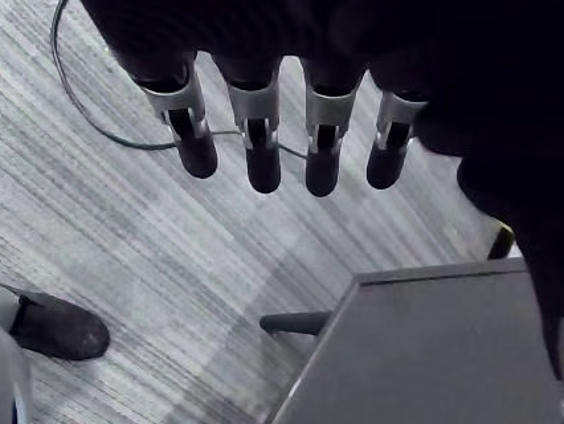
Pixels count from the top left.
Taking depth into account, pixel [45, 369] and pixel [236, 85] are 22 inches apart.
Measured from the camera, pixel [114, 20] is 3 inches away.
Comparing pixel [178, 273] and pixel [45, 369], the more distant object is pixel [178, 273].
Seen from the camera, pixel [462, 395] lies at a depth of 10 inches.
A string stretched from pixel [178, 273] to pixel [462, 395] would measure 19 inches.
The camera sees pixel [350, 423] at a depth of 12 inches.
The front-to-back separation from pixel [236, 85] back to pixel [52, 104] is 19 inches.
